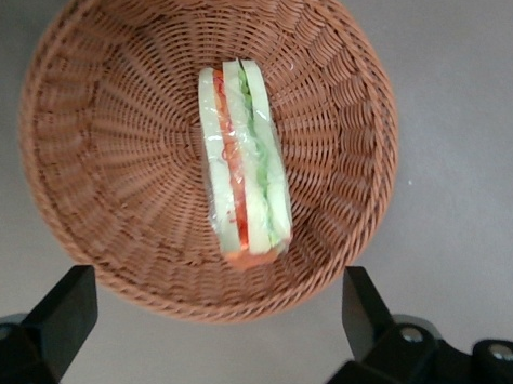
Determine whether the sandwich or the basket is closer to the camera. the sandwich
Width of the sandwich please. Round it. around 5 centimeters
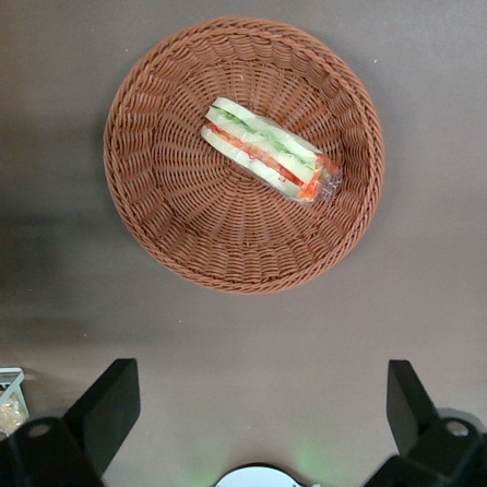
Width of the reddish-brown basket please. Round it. around 29 centimeters
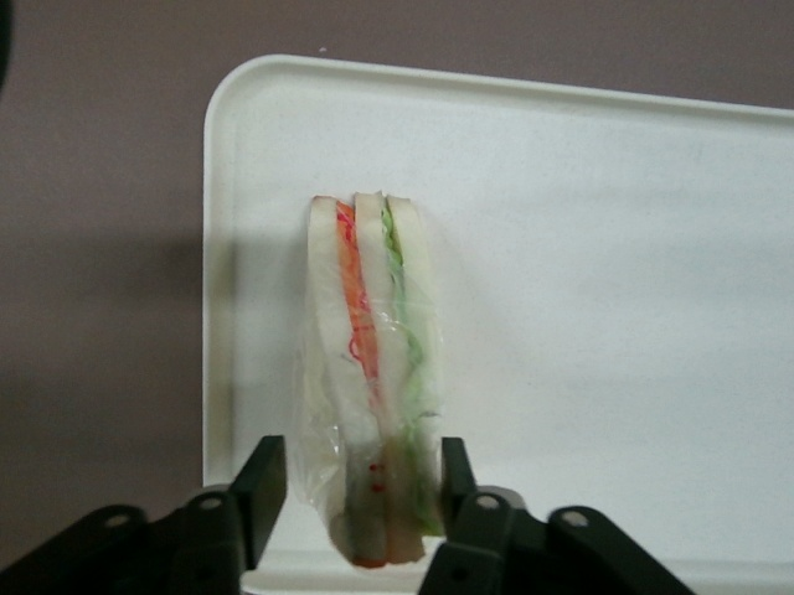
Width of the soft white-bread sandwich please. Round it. around 5 centimeters
